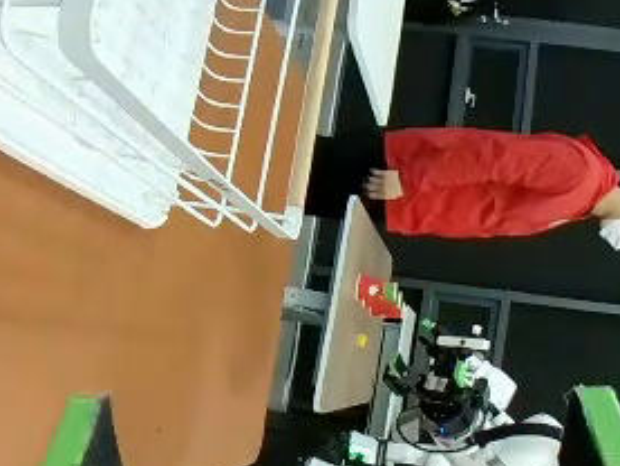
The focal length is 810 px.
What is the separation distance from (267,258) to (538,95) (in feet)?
10.143

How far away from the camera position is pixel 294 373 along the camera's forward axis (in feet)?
7.340

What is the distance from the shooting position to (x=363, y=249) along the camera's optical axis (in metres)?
2.240

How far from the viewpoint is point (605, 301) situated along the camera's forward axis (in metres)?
3.549

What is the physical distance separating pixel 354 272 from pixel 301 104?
101.8 cm

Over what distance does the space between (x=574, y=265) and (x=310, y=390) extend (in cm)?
189.9

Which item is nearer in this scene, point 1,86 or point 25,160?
point 1,86

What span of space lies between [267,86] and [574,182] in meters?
1.647

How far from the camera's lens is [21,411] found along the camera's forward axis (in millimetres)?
543

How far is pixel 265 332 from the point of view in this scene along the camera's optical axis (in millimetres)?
1204

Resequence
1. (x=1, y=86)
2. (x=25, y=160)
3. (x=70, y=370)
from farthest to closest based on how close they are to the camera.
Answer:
1. (x=70, y=370)
2. (x=25, y=160)
3. (x=1, y=86)

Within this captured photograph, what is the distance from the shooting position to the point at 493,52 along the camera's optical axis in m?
3.994

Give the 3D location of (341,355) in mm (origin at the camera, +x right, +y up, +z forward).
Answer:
(83, -328, 2162)

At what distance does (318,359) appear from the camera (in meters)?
2.045

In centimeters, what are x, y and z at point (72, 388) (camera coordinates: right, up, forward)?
(-18.8, -12.4, 61.8)

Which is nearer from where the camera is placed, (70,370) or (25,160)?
(25,160)

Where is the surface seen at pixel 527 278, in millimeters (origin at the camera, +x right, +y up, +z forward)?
(996, -217, 3642)

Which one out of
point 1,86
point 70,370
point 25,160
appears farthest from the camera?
point 70,370

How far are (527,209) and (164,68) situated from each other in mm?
1935

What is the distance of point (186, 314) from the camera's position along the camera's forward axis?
2.800 feet

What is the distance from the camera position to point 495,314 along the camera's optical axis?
11.981 ft

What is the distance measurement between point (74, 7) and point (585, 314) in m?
3.564
